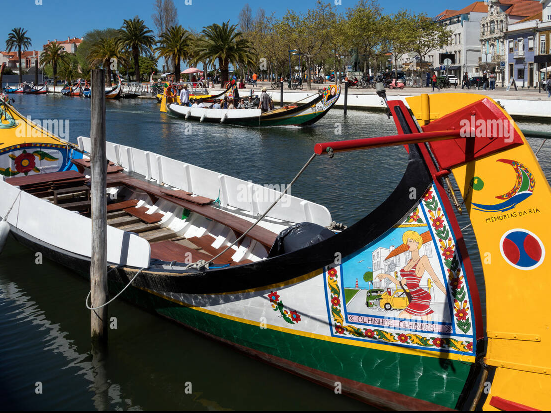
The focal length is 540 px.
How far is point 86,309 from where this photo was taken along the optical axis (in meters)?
8.36

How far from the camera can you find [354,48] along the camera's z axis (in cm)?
4242

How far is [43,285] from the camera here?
9281mm

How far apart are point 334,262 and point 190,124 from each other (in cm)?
3341

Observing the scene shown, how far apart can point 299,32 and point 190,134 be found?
32.5 meters

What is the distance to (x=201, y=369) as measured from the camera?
6708 mm

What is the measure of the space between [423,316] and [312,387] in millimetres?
1846

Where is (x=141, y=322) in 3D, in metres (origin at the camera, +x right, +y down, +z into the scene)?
(-1.96, 1.69, 7.87)

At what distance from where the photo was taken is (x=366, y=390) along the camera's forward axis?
5.59 meters

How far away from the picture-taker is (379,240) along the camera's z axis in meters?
5.15

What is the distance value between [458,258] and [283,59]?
65.3m

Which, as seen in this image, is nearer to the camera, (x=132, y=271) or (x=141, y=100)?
(x=132, y=271)

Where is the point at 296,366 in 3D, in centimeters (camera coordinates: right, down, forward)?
(24, 182, 612)

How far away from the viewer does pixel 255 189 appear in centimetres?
919

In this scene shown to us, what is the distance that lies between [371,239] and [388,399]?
167cm

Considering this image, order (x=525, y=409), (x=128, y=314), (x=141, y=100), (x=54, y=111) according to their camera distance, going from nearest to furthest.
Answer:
(x=525, y=409) → (x=128, y=314) → (x=54, y=111) → (x=141, y=100)

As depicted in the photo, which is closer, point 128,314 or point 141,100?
point 128,314

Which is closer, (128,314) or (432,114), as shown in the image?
(432,114)

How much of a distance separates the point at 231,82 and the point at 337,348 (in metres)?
38.7

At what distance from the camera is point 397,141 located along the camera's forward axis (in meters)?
4.59

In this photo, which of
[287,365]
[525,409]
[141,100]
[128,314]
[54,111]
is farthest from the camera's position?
[141,100]

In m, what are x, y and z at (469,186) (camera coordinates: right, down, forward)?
(1.75, -0.18, 4.93)

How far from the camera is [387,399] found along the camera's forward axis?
5.48 m
